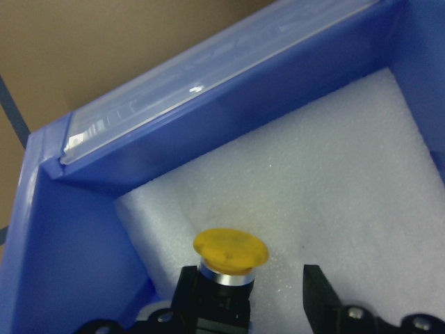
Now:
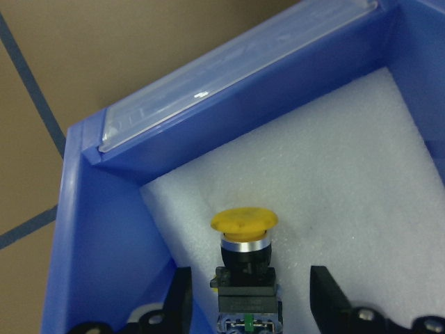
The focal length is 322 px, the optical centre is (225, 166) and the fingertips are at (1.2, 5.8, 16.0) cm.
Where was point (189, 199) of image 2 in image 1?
[168, 214]
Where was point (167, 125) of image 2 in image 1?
[140, 134]
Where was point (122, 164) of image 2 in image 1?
[88, 177]
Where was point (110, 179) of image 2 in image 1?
[76, 193]
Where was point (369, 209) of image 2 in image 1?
[368, 227]
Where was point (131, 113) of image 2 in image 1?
[100, 117]
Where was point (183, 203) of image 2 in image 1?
[161, 218]
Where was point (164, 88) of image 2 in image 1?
[140, 87]
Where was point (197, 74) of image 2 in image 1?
[185, 70]
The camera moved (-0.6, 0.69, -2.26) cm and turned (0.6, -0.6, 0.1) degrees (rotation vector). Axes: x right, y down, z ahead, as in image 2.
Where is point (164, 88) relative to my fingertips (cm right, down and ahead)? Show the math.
Match in image 1: (140, 87)
Lens distortion: small
Corrected for the turn = (140, 87) rotated by (-0.6, 0.6, -0.1) degrees = (144, 91)
Parallax in x = 144 - 164 = -20 px
Pixels from centre = 144 - 225 = -81 px
Depth = (focal length * move right - pixels from centre * move ahead) / parallax = (322 * (-0.6) - (-81) * (-2.26)) / (-20) = (-193.2 - 183.06) / (-20) = -376.26 / (-20) = 18.8 cm
Right of the camera = (x - centre x) * depth / focal length = (164 - 225) * 18.8 / 322 = -3.6 cm
Down from the camera = (y - centre y) * depth / focal length = (88 - 166) * 18.8 / 322 = -4.6 cm
Offset = (right, down, depth) - fingertips = (-3.6, -4.6, 18.8) - (1.2, 5.8, 16.0) = (-4.8, -10.4, 2.8) cm
Between the fingers? no
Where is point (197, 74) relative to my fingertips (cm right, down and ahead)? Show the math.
Match in image 1: (185, 70)
Lens distortion: small
Corrected for the turn = (185, 70) rotated by (-0.6, 0.6, -0.1) degrees = (188, 74)
Parallax in x = 188 - 197 = -9 px, too small to triangulate
Depth: about 17.9 cm
Right of the camera = (x - centre x) * depth / focal length = (197 - 225) * 17.9 / 322 = -1.6 cm
Down from the camera = (y - centre y) * depth / focal length = (74 - 166) * 17.9 / 322 = -5.1 cm
Offset = (right, down, depth) - fingertips = (-1.6, -5.1, 17.9) - (1.2, 5.8, 16.0) = (-2.8, -10.9, 1.9) cm
Between the fingers? no
